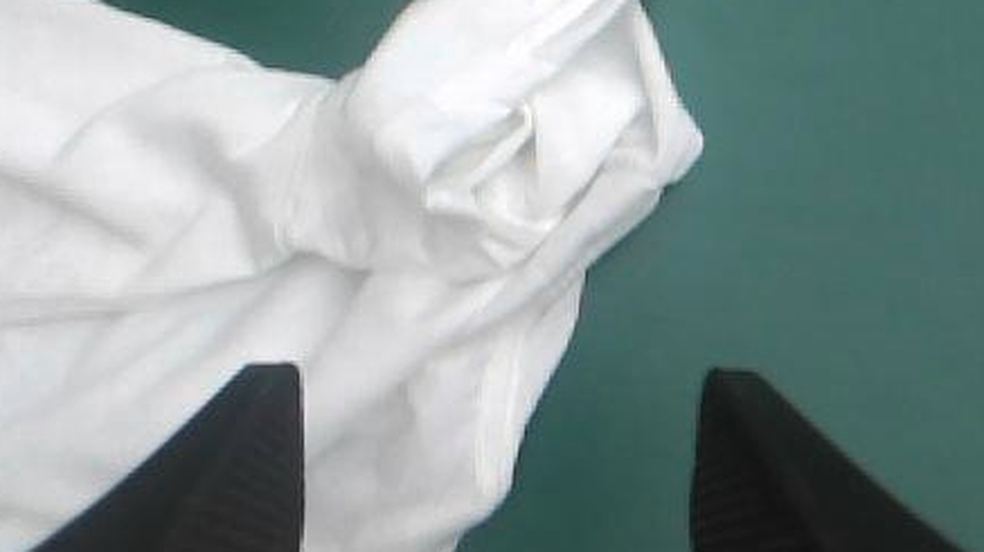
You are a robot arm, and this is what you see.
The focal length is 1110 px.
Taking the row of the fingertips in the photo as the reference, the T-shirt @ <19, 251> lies above it.
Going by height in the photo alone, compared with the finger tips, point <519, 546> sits lower.
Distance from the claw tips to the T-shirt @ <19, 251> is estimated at 26.5 cm.
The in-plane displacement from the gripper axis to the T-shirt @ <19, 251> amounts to 14.6 cm left and 7.7 cm down.
